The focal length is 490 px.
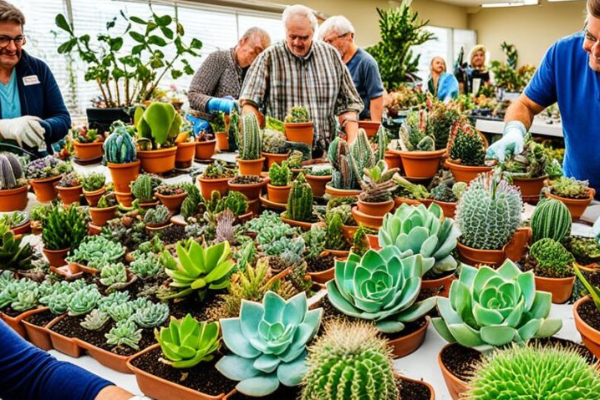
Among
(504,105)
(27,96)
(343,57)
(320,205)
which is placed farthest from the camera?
(504,105)

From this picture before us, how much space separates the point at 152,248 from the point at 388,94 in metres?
3.57

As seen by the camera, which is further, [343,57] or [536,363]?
[343,57]

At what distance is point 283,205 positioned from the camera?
2.08 meters

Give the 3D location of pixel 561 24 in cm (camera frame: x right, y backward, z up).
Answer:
(780, -1433, 524)

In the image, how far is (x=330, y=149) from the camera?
206 cm

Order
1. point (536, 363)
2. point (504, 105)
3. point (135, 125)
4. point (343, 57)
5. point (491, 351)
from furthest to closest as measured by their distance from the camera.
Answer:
point (504, 105)
point (343, 57)
point (135, 125)
point (491, 351)
point (536, 363)

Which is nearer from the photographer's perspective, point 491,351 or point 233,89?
point 491,351

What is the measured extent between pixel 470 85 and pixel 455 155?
7.16m

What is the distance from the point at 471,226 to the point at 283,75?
214 centimetres

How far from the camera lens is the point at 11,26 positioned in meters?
2.88

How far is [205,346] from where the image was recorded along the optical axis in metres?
1.01

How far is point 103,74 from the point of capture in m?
3.58

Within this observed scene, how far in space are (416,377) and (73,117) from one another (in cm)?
785

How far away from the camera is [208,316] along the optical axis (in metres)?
1.23

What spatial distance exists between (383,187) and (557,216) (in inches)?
21.1

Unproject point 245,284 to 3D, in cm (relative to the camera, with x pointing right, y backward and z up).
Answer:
(-13, -120, -21)

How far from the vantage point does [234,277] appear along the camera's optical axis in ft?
4.18

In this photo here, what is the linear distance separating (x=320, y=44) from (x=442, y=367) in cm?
272

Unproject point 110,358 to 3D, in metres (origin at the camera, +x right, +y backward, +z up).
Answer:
(-0.43, -1.14, -0.37)

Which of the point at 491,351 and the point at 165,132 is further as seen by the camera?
the point at 165,132

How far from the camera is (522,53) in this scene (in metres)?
15.5

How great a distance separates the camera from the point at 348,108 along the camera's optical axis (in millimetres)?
3315
